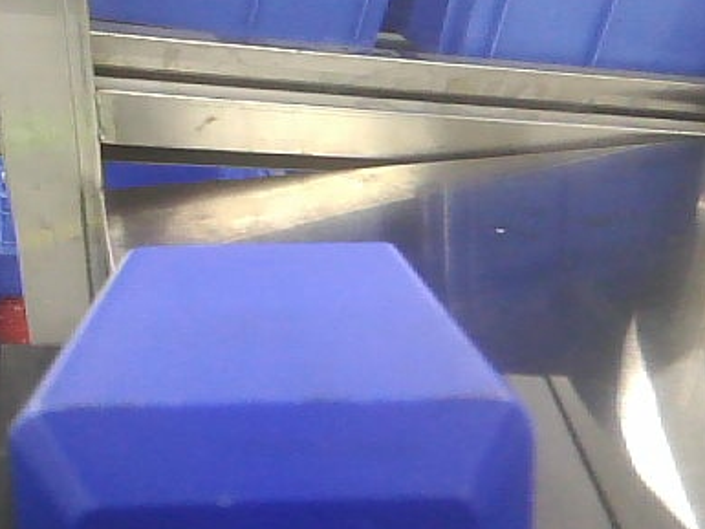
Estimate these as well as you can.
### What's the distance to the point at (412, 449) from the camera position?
2.8 inches or so.

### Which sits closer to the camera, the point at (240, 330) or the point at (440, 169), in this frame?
The point at (240, 330), I think.

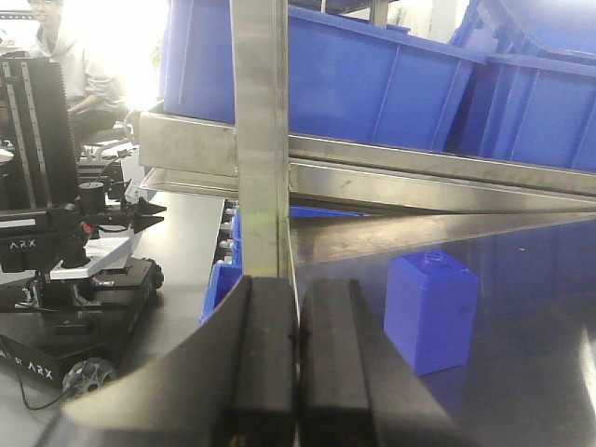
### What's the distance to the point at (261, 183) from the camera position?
22.7 inches or so.

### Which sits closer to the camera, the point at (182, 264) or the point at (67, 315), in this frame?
The point at (67, 315), I think.

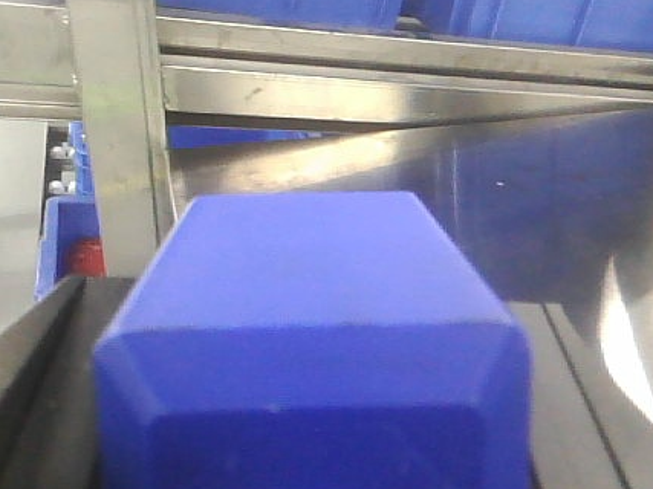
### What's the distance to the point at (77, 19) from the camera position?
21.5 inches or so.

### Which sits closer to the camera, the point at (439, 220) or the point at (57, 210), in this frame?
The point at (439, 220), I think.

